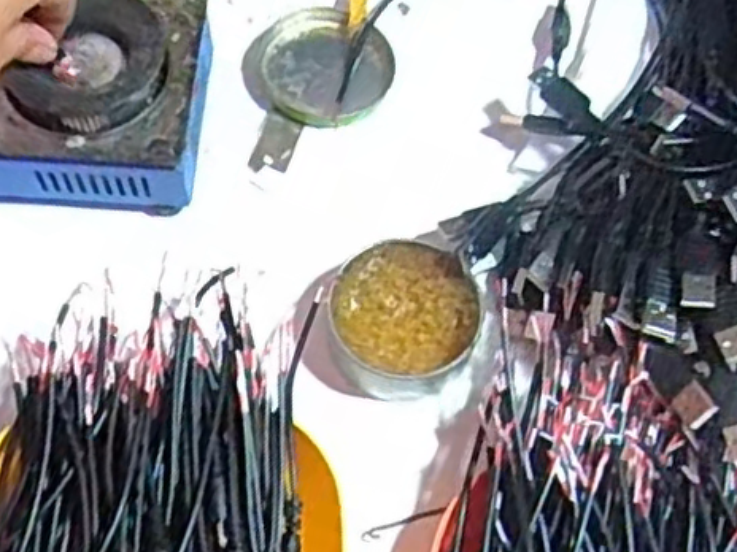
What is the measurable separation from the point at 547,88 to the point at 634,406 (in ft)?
0.515

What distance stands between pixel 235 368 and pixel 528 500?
4.62 inches

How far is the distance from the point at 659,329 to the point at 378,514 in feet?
0.433

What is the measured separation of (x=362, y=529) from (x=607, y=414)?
0.107 metres

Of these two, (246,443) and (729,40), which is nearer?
(246,443)

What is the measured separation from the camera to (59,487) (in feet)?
1.083

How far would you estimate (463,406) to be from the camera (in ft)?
1.300

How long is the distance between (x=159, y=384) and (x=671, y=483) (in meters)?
0.191

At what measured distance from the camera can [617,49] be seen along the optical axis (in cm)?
47.2

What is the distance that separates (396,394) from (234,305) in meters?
0.077

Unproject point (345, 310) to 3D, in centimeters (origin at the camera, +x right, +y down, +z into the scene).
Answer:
(-1.0, 1.4, 39.6)

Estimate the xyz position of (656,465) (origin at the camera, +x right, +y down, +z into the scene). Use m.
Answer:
(0.106, 0.070, 0.344)

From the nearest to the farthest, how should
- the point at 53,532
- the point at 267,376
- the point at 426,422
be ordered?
the point at 53,532 < the point at 267,376 < the point at 426,422

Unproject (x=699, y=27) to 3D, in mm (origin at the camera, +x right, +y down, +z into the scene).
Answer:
(161, -121, 455)

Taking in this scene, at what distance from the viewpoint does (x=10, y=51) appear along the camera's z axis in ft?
1.184

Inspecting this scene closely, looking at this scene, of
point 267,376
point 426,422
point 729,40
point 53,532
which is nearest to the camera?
point 53,532

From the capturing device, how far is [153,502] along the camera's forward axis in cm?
32.6

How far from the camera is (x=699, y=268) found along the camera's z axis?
34.9 cm

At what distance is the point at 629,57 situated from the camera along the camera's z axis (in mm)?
468

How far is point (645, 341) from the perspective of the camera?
349mm

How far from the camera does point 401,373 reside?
38.5 cm

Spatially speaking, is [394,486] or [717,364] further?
[394,486]

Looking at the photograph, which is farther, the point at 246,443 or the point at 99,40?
the point at 99,40
